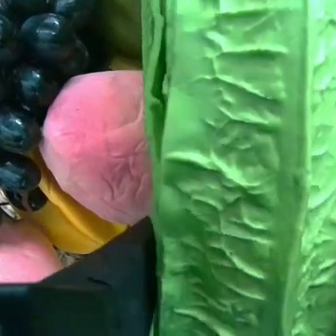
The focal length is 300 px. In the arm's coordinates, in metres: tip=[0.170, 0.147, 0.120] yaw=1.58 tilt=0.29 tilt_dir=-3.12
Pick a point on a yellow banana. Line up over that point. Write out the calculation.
Yellow banana: pixel (75, 224)
Where the gripper would land: (240, 219)
Offset right in the image ≈ -0.081 m
Offset up in the image ≈ -0.014 m
Image right, in the arm's axes = (cos(yaw), sin(yaw)) = (cos(1.58), sin(1.58)) = (-0.009, 1.000)
Image up, in the arm's axes = (-sin(yaw), cos(yaw)) = (-1.000, -0.009)
Move = offset right × image right + offset up × image up = -0.081 × (-0.009, 1.000) + (-0.014) × (-1.000, -0.009) = (0.015, -0.081) m
Goal = tip + move = (0.170, 0.147) + (0.015, -0.081) = (0.185, 0.066) m
Length of the move = √(0.015² + (-0.081)²) = 0.082 m
Lined up before the move (within 0.02 m)? 0.082 ≥ 0.02, so no
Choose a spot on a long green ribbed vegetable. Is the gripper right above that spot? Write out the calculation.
Long green ribbed vegetable: pixel (242, 160)
Where the gripper would land: (240, 219)
Offset right in the image ≈ -0.004 m
Offset up in the image ≈ 0.023 m
Image right, in the arm's axes = (cos(yaw), sin(yaw)) = (cos(1.58), sin(1.58)) = (-0.009, 1.000)
Image up, in the arm's axes = (-sin(yaw), cos(yaw)) = (-1.000, -0.009)
Move = offset right × image right + offset up × image up = -0.004 × (-0.009, 1.000) + 0.023 × (-1.000, -0.009) = (-0.023, -0.004) m
Goal = tip + move = (0.170, 0.147) + (-0.023, -0.004) = (0.147, 0.143) m
Length of the move = √((-0.023)² + (-0.004)²) = 0.023 m
Lined up (within 0.02 m)? 0.023 ≥ 0.02, so no
